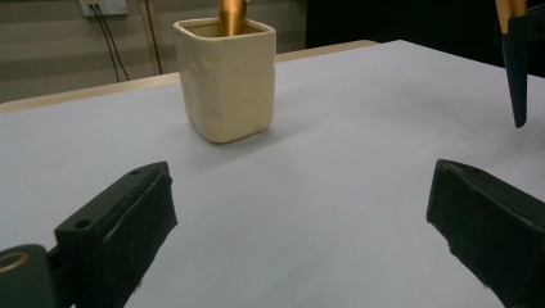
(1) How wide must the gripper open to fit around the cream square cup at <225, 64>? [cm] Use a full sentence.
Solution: The width of the cream square cup at <225, 64> is 9.2 centimetres.
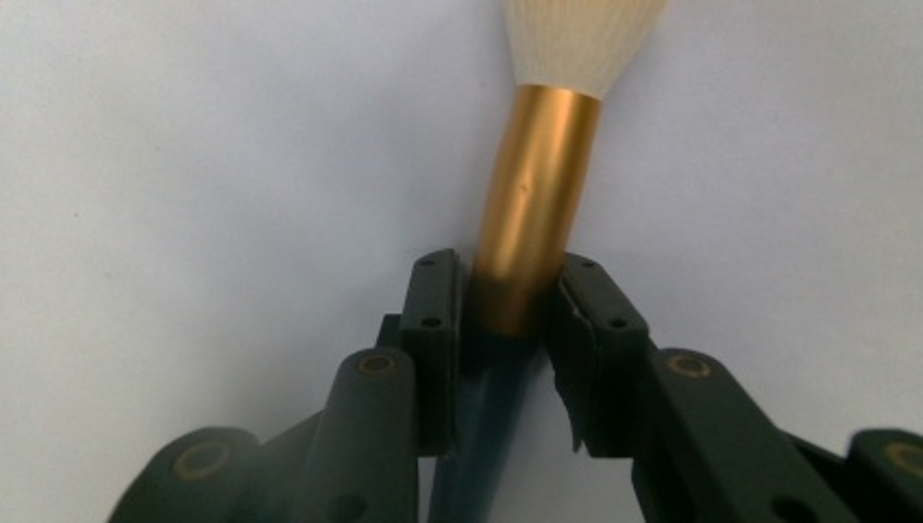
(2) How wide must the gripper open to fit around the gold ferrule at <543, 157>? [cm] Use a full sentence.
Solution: The width of the gold ferrule at <543, 157> is 1.4 centimetres.
